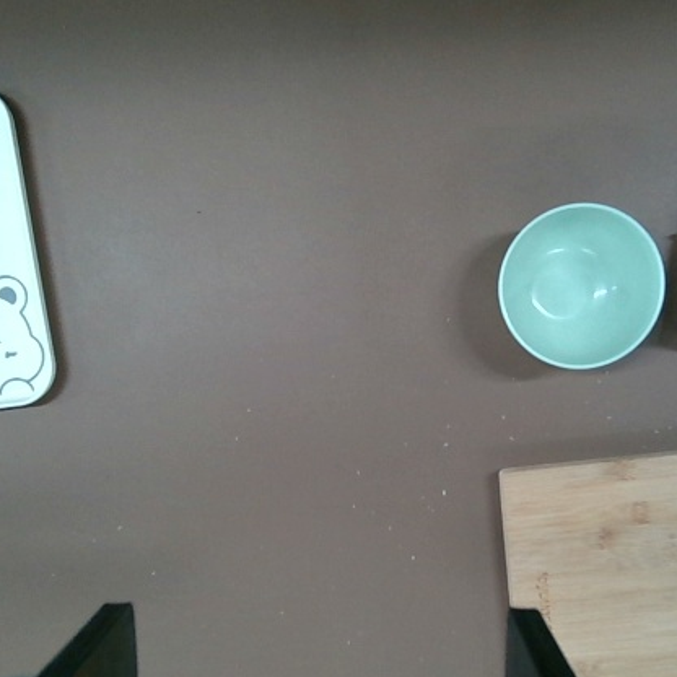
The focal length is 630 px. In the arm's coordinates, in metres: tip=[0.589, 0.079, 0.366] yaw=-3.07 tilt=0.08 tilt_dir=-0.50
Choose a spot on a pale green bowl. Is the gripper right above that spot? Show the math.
Pale green bowl: pixel (583, 272)
Going straight down, the gripper lands at: (382, 432)
Offset right in the picture ≈ 0.160 m
Offset up in the picture ≈ 0.130 m
Picture right, in the arm's axes = (cos(yaw), sin(yaw)) = (cos(-3.07), sin(-3.07)) = (-0.997, -0.072)
Picture up, in the arm's axes = (-sin(yaw), cos(yaw)) = (0.072, -0.997)
Move = offset right × picture right + offset up × picture up = 0.160 × (-0.997, -0.072) + 0.130 × (0.072, -0.997) = (-0.150, -0.141) m
Goal = tip + move = (0.589, 0.079) + (-0.150, -0.141) = (0.439, -0.062) m
Length of the move = √((-0.150)² + (-0.141)²) = 0.206 m
Lined up (within 0.02 m)? 0.206 ≥ 0.02, so no
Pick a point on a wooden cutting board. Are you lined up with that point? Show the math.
Wooden cutting board: pixel (669, 586)
Going straight down, the gripper lands at: (382, 432)
Offset right in the picture ≈ 0.237 m
Offset up in the picture ≈ -0.127 m
Picture right, in the arm's axes = (cos(yaw), sin(yaw)) = (cos(-3.07), sin(-3.07)) = (-0.997, -0.072)
Picture up, in the arm's axes = (-sin(yaw), cos(yaw)) = (0.072, -0.997)
Move = offset right × picture right + offset up × picture up = 0.237 × (-0.997, -0.072) + (-0.127) × (0.072, -0.997) = (-0.245, 0.110) m
Goal = tip + move = (0.589, 0.079) + (-0.245, 0.110) = (0.344, 0.189) m
Length of the move = √((-0.245)² + 0.110²) = 0.269 m
Lined up (within 0.02 m)? 0.269 ≥ 0.02, so no
